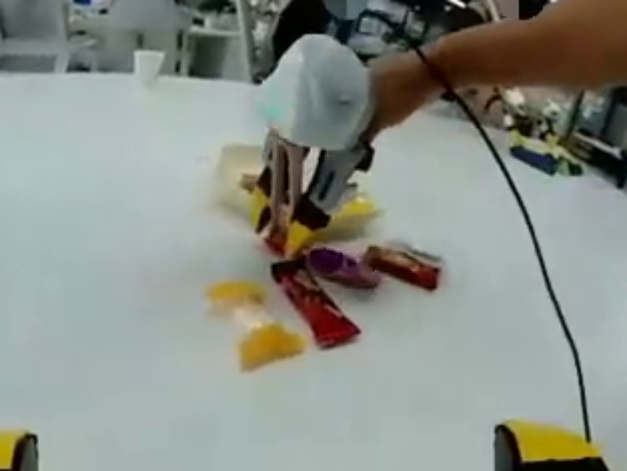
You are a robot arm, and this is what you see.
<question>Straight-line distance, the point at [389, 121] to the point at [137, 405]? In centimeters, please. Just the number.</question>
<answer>27.2</answer>
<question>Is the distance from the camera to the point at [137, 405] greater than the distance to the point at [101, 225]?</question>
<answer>No</answer>
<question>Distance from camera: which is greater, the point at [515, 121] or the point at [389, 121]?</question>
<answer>point at [515, 121]</answer>
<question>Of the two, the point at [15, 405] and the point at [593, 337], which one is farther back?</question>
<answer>point at [593, 337]</answer>
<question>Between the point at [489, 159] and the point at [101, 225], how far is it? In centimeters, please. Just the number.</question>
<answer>101.5</answer>
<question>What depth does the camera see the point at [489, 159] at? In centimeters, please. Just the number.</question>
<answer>109.0</answer>
